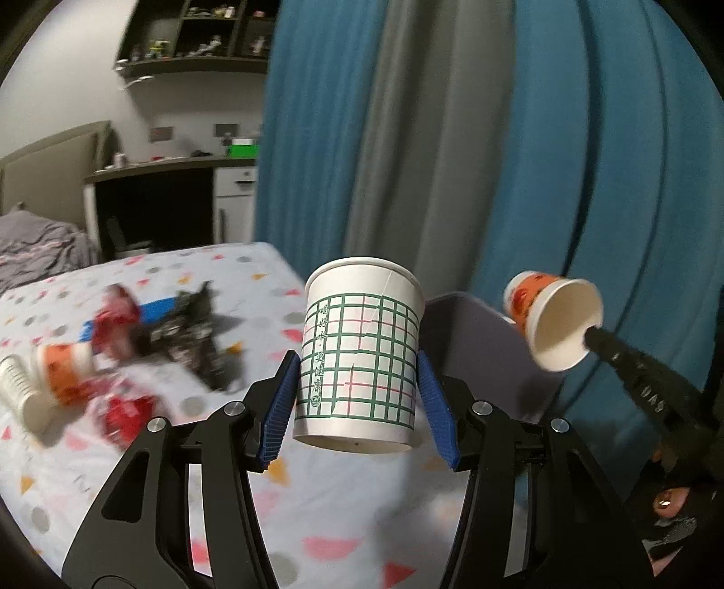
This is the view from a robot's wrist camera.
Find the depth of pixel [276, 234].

1084 millimetres

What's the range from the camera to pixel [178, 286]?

411 millimetres

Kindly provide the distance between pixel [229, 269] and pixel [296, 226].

423 millimetres

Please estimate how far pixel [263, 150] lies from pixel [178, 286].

968 millimetres

